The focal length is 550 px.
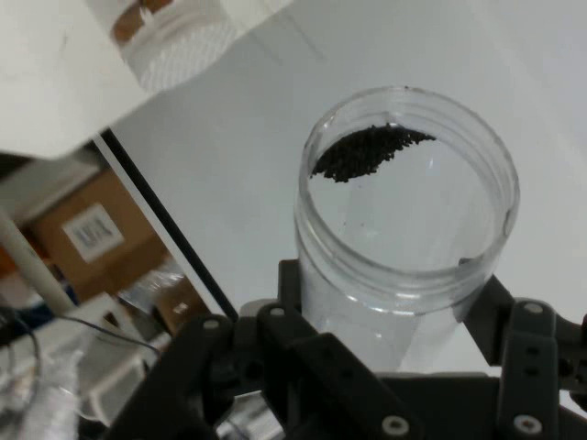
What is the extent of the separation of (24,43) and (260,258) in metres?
0.65

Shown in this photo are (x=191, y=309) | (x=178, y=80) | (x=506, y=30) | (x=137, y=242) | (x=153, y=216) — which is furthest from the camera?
(x=191, y=309)

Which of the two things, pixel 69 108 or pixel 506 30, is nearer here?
pixel 69 108

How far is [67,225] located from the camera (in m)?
1.24

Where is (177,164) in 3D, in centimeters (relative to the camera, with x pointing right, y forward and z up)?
(-21.7, 103.5, 10.2)

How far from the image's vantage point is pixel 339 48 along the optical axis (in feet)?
3.23

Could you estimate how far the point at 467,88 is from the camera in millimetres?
972

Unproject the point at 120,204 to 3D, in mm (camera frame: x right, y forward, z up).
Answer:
(-384, 1235, 32)

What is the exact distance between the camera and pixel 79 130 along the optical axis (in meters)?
0.68

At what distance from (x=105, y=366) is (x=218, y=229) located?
134.0cm

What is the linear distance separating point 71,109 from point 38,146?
0.239 feet

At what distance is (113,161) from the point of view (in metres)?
1.09

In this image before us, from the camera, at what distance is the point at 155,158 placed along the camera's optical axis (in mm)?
1035

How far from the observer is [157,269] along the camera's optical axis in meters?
1.25

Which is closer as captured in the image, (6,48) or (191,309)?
(6,48)

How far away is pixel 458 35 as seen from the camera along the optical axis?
964mm

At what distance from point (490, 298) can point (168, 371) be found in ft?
0.31

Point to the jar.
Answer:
(404,238)
